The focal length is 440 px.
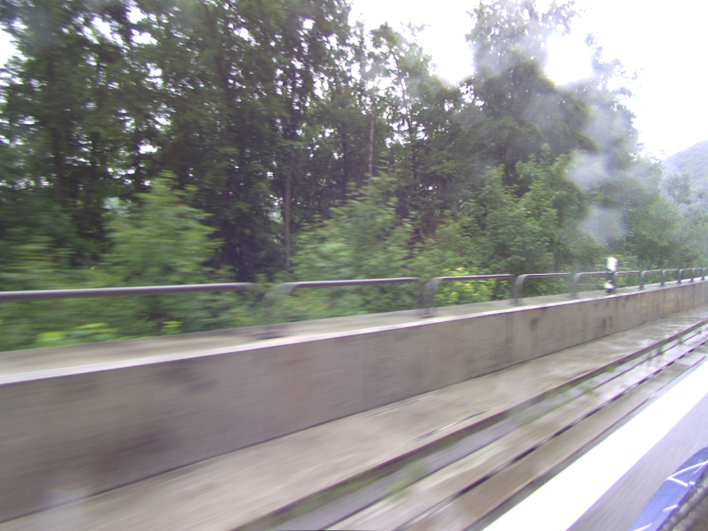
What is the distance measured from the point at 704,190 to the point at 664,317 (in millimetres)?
34080

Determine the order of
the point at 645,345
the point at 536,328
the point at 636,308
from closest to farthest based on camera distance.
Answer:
the point at 536,328 → the point at 645,345 → the point at 636,308

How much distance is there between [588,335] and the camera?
24.5 feet

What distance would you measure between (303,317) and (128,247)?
355cm

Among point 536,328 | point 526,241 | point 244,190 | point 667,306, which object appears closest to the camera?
point 536,328

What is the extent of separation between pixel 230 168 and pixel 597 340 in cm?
1526

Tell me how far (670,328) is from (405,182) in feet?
60.3

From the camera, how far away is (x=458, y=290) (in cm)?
1215

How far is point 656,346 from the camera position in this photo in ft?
23.5

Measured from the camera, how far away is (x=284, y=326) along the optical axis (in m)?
9.79

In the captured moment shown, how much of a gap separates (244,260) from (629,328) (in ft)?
56.4

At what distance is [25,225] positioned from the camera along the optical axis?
1287 centimetres

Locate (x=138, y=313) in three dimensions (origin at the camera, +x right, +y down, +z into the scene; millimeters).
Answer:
(-4774, 1028, 9462)

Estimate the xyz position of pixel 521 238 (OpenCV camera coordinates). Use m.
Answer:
(5.51, -0.87, 14.88)

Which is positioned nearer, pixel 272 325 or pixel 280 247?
pixel 272 325

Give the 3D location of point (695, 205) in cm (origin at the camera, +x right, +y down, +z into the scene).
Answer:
(2771, -467, 3734)

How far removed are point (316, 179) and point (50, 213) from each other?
61.4 feet

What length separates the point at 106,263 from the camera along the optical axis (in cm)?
776

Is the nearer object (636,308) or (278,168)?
(636,308)

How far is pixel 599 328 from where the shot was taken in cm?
774

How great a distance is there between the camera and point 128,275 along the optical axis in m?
8.65

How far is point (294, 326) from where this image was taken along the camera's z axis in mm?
9497

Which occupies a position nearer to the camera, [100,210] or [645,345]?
[645,345]
